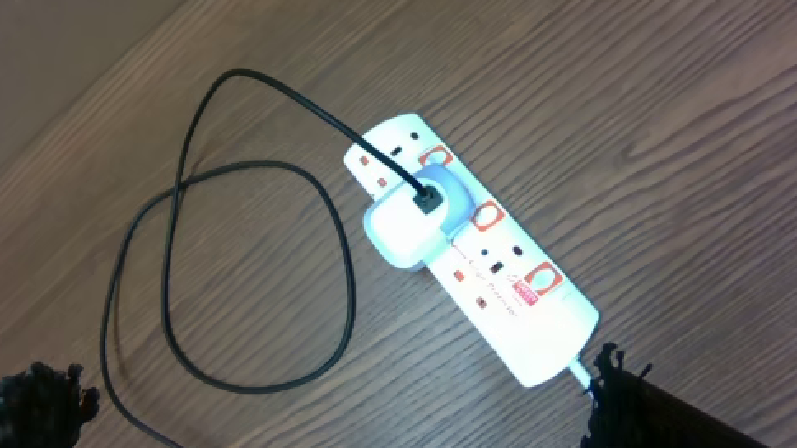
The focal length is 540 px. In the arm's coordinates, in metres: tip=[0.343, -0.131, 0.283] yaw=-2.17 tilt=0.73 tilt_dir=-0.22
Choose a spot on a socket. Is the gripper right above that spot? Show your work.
Socket: at (493, 259)
Going straight down, the gripper lands at: (476, 348)
Gap right in the image ≈ 0.016 m
Gap up in the image ≈ 0.058 m
Image right, in the arm's axes = (cos(yaw), sin(yaw)) = (cos(-2.17), sin(-2.17)) = (-0.564, -0.826)
Image up, in the arm's axes = (-sin(yaw), cos(yaw)) = (0.826, -0.564)
Move = gap right × image right + gap up × image up = 0.016 × (-0.564, -0.826) + 0.058 × (0.826, -0.564) = (0.039, -0.046) m
Target = tip + move = (0.343, -0.131) + (0.039, -0.046) = (0.382, -0.177) m
Length of the move = √(0.039² + (-0.046)²) = 0.060 m
Lined up (within 0.02 m)? 0.060 ≥ 0.02, so no
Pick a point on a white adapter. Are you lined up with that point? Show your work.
White adapter: at (397, 229)
Going straight down, the gripper lands at: (476, 348)
Gap right in the image ≈ -0.042 m
Gap up in the image ≈ 0.076 m
Image right, in the arm's axes = (cos(yaw), sin(yaw)) = (cos(-2.17), sin(-2.17)) = (-0.564, -0.826)
Image up, in the arm's axes = (-sin(yaw), cos(yaw)) = (0.826, -0.564)
Move = gap right × image right + gap up × image up = -0.042 × (-0.564, -0.826) + 0.076 × (0.826, -0.564) = (0.086, -0.008) m
Target = tip + move = (0.343, -0.131) + (0.086, -0.008) = (0.429, -0.139) m
Length of the move = √(0.086² + (-0.008)²) = 0.086 m
Lined up (within 0.02 m)? 0.086 ≥ 0.02, so no
